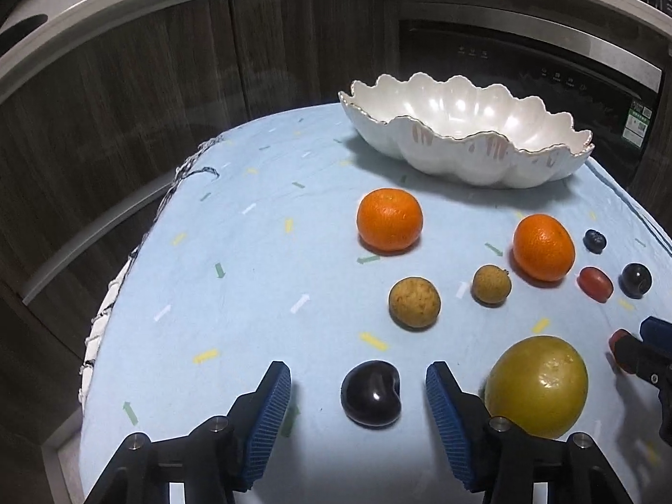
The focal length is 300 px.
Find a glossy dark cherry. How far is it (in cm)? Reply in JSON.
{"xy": [371, 400], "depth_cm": 11.4}
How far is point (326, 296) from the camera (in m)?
0.174
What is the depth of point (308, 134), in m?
0.350
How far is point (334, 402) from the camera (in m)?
0.131
